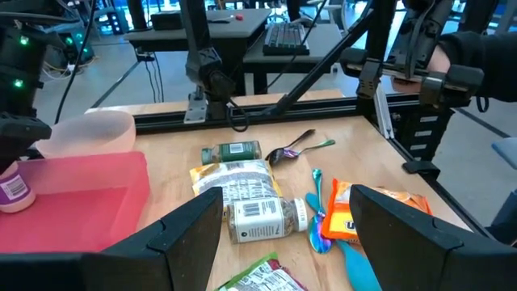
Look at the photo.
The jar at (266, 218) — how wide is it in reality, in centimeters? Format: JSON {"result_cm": 5.4}
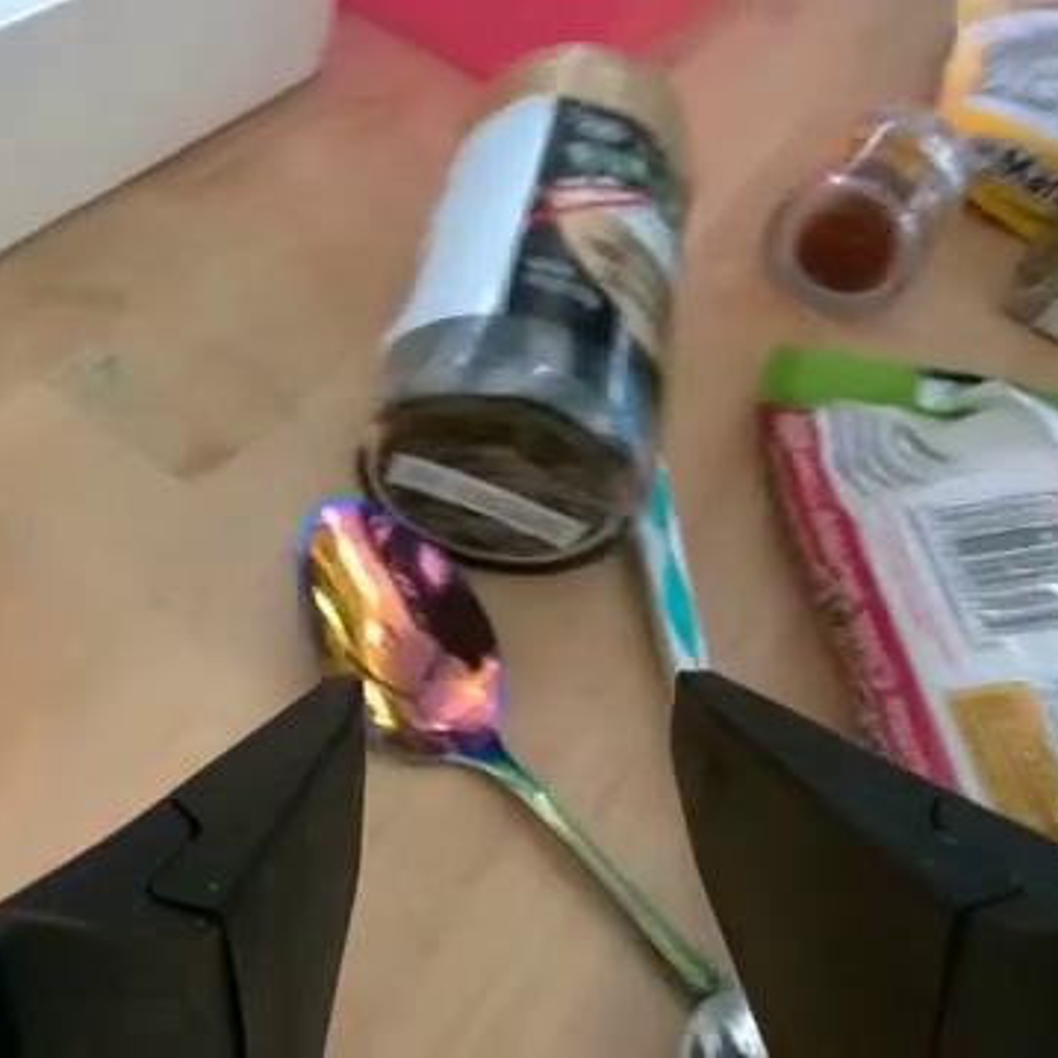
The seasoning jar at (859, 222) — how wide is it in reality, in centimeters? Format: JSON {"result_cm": 3.5}
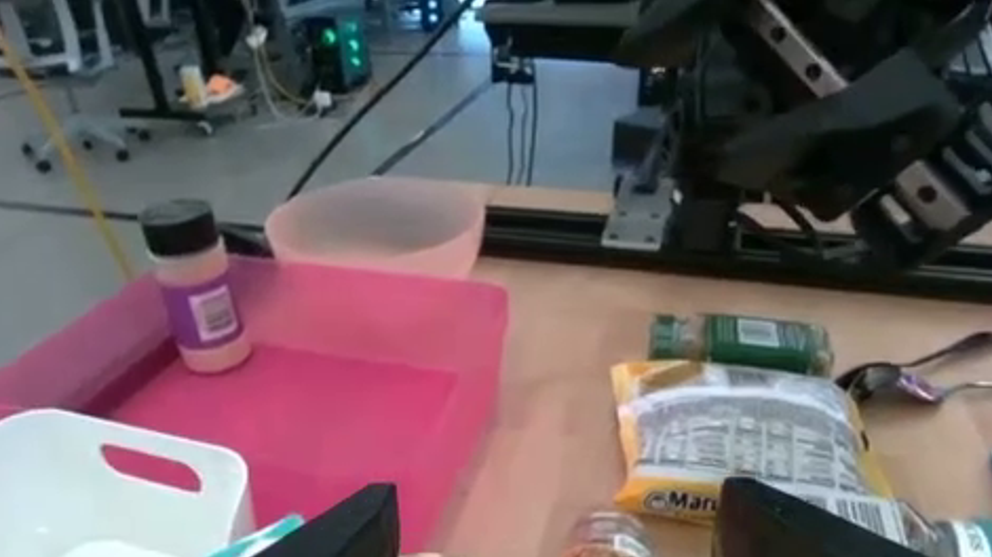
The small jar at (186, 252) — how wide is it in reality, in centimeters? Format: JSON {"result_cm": 4.1}
